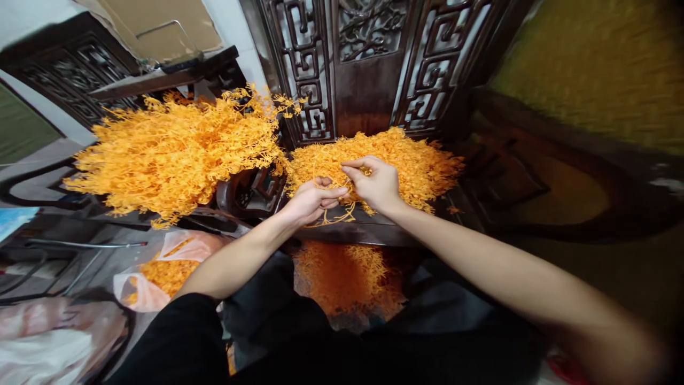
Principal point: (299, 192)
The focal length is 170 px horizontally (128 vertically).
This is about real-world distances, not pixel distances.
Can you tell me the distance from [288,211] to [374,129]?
550 mm

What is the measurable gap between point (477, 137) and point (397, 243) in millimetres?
415

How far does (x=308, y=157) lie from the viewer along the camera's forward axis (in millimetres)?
618

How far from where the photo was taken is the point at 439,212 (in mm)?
473

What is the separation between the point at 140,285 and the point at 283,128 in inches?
33.89

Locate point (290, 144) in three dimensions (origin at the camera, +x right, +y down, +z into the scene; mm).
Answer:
(-36, -263, 696)

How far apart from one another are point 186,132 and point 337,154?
419 millimetres

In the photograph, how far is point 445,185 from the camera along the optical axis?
489 millimetres

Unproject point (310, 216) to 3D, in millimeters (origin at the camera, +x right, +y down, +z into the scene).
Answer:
(19, 54, 285)

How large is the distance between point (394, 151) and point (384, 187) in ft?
1.080

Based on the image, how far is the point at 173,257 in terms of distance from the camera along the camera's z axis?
23.93 inches

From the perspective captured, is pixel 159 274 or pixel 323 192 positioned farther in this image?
pixel 159 274

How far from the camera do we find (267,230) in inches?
10.81

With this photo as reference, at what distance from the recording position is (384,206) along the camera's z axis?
26.3cm

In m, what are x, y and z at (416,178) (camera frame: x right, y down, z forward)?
(0.335, -0.052, 0.478)

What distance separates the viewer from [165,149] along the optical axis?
0.374 metres

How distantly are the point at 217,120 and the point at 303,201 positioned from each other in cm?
29.2

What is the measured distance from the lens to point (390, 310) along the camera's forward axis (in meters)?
0.560

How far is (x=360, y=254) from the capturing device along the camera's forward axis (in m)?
0.558
